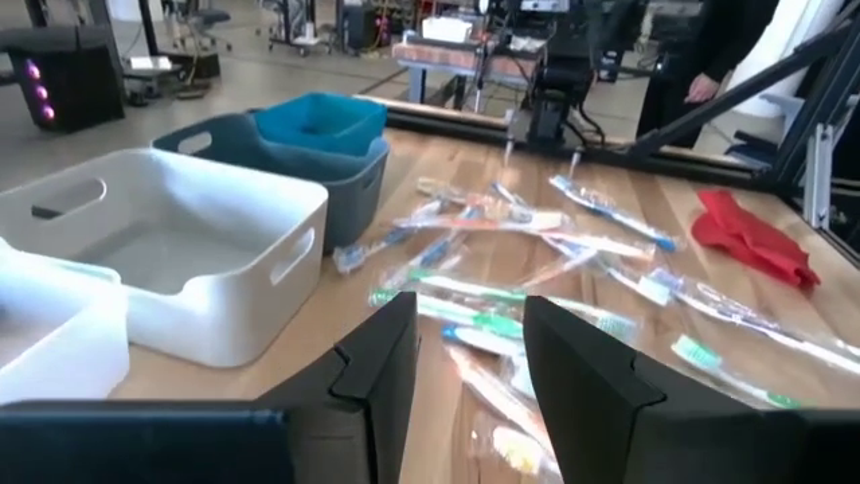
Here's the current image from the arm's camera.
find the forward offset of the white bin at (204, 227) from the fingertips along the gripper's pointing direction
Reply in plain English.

The forward distance from the fingertips along the gripper's pointing direction to the white bin at (204, 227) is 28.7 centimetres.

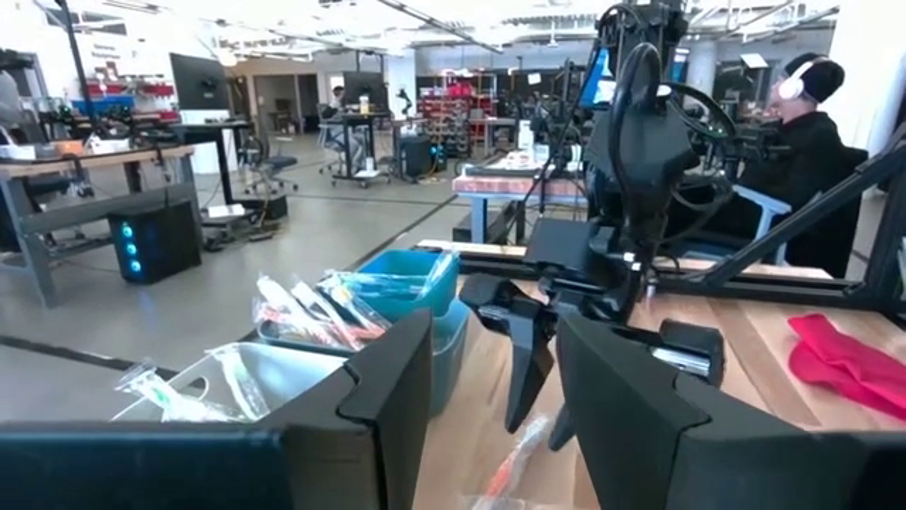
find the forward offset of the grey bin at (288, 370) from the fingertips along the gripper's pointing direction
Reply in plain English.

The forward distance from the fingertips along the gripper's pointing direction to the grey bin at (288, 370) is 26.5 centimetres.

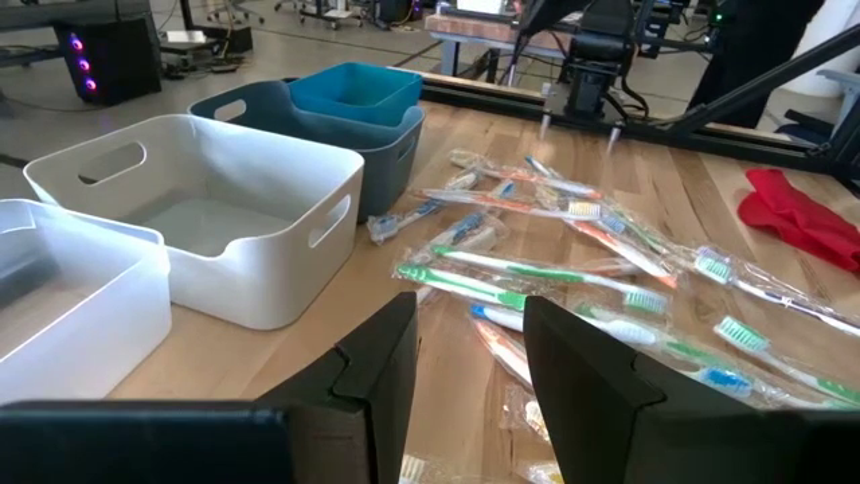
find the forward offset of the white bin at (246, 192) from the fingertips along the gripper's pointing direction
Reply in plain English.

The forward distance from the fingertips along the gripper's pointing direction to the white bin at (246, 192) is 29.9 centimetres.

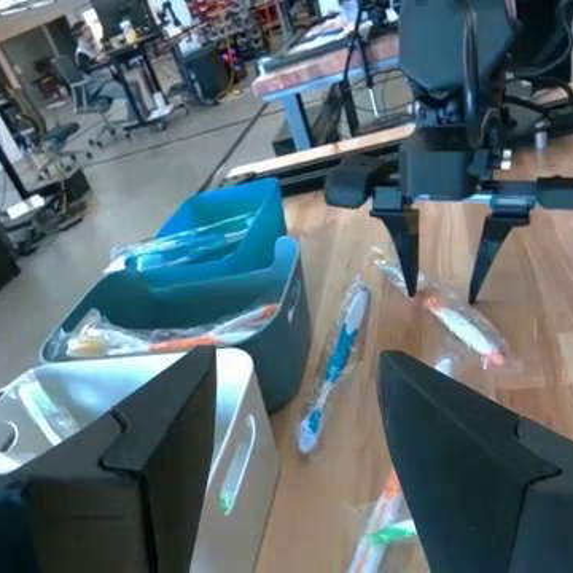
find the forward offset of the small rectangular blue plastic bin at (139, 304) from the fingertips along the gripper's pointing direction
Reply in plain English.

The forward distance from the fingertips along the gripper's pointing direction to the small rectangular blue plastic bin at (139, 304) is 36.9 centimetres.

